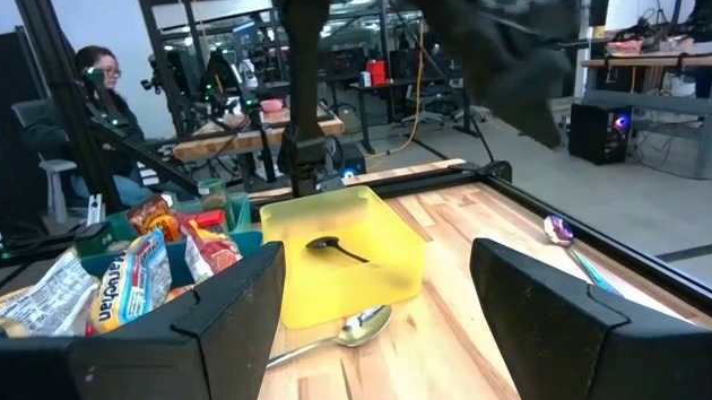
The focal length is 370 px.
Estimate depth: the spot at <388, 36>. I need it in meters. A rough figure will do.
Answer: 4.11m, roughly.
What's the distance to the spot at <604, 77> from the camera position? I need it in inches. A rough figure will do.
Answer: The camera is 141in from the spot at <604, 77>.
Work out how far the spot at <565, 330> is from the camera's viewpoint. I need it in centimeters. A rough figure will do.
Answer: It's about 7cm away.
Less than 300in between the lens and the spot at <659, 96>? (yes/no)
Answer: Yes
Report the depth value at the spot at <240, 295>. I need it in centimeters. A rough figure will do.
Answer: Depth: 7cm.
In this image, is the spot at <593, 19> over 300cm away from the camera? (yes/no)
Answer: Yes
